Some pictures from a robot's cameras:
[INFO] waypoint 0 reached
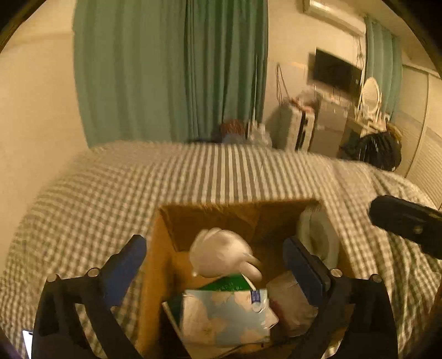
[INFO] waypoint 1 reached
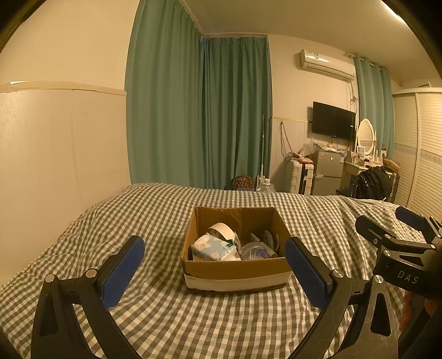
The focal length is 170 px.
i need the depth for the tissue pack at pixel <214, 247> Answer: 298 millimetres
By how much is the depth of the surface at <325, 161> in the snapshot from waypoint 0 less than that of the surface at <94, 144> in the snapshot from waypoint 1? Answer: 96 millimetres
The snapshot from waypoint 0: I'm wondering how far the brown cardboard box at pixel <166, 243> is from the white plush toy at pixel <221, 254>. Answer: 76 millimetres
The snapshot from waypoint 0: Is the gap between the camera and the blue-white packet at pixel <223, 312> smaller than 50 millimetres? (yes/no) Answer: No
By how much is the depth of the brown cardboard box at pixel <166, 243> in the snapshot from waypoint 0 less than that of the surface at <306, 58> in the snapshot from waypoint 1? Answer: 1257 millimetres
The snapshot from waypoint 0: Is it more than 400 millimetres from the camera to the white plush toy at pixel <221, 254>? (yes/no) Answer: No
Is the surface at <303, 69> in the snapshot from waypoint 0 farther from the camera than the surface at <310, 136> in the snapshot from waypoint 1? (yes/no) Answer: No
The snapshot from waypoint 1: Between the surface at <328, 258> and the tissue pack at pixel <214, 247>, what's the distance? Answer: 307 millimetres
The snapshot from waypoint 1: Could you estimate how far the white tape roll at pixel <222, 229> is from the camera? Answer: 379 millimetres
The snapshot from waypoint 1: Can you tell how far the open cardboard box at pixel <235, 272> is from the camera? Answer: 263 millimetres
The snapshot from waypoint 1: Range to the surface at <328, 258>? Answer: 343 millimetres
